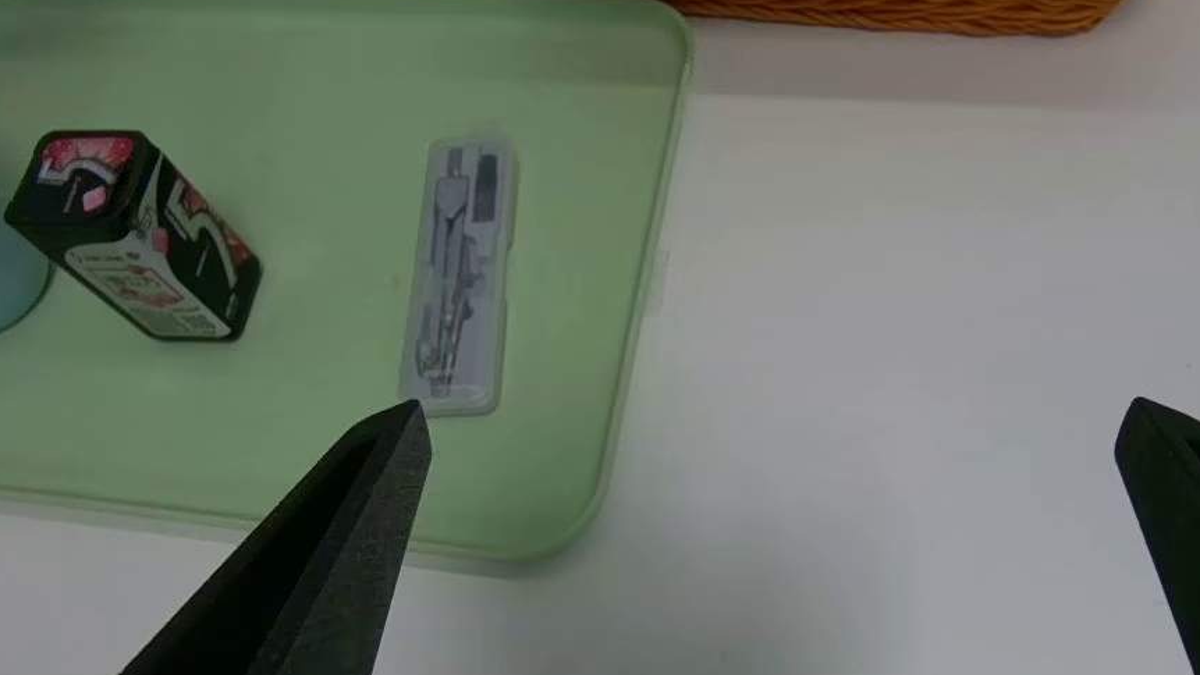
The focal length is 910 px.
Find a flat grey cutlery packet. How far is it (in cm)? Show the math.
Location: (461, 276)
Opposite edges: (416, 272), (506, 279)
Apparent span = √((506 − 416)² + (279 − 272)²) = 90 px
True span ≈ 3.7 cm
Depth = focal length × true span ÷ apparent span = 910 × 3.7 ÷ 90 = 37.4 cm
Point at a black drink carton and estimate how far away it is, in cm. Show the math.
Location: (138, 240)
Opposite edges: (95, 292), (187, 179)
Apparent span = √((187 − 95)² + (292 − 179)²) = 146 px
True span ≈ 5.3 cm
Depth = focal length × true span ÷ apparent span = 910 × 5.3 ÷ 146 = 33.0 cm
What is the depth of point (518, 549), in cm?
32.2
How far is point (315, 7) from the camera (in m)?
0.435
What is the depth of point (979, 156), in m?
0.371
